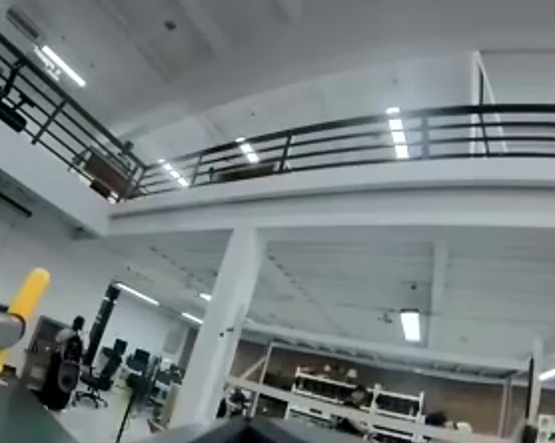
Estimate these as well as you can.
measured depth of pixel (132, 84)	6.20 m
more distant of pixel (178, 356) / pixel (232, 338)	pixel (178, 356)
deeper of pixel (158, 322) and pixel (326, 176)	pixel (158, 322)
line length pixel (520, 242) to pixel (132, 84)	7.33 m
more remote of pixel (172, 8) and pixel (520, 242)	pixel (172, 8)
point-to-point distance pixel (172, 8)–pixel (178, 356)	7.08 m
